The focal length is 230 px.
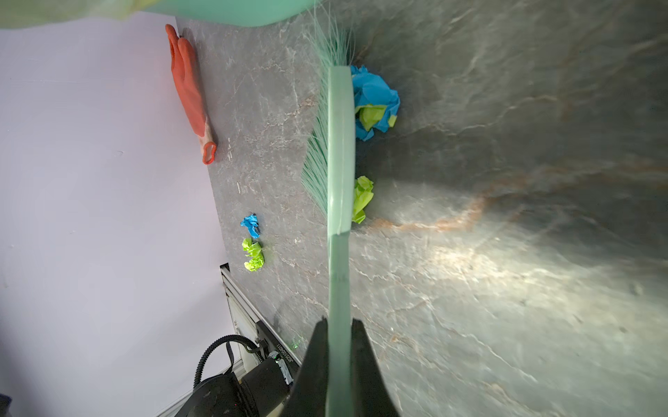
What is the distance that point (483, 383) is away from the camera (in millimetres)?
135

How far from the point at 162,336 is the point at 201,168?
0.39m

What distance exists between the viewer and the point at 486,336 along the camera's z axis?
128 millimetres

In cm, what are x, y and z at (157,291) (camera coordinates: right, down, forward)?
(-41.2, 19.3, 53.2)

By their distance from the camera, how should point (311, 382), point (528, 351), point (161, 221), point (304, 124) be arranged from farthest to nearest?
point (161, 221) > point (304, 124) > point (528, 351) > point (311, 382)

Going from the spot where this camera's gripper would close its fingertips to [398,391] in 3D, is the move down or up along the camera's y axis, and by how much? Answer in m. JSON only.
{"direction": "down", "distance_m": 0.098}

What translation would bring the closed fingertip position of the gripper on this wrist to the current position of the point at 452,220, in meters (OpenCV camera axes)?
(0.063, -0.040, 0.033)

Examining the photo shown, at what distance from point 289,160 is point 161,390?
0.69 meters

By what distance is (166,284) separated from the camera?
0.54m

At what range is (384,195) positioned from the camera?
157mm

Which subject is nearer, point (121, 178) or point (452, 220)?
point (452, 220)

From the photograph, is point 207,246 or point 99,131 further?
point 207,246

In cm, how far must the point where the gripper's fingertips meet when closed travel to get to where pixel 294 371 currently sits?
33.2

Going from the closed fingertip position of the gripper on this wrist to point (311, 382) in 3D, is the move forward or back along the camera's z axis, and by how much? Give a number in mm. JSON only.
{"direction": "back", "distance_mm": 30}

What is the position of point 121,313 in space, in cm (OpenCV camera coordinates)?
(-45.9, 22.4, 49.7)

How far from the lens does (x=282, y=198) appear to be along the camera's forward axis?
0.27 m

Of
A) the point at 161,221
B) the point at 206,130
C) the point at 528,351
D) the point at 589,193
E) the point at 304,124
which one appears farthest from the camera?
the point at 161,221

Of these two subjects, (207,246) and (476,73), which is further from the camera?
(207,246)

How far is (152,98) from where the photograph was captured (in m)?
0.46

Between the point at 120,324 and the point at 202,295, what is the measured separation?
0.16 meters

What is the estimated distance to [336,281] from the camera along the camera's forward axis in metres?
0.09

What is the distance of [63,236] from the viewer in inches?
16.66

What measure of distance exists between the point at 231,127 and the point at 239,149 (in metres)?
0.03

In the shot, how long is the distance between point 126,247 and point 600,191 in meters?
0.67

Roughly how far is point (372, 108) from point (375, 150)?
0.03 meters

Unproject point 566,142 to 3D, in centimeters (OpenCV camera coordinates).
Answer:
(8.6, -2.0, 8.8)

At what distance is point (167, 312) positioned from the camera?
55.2 centimetres
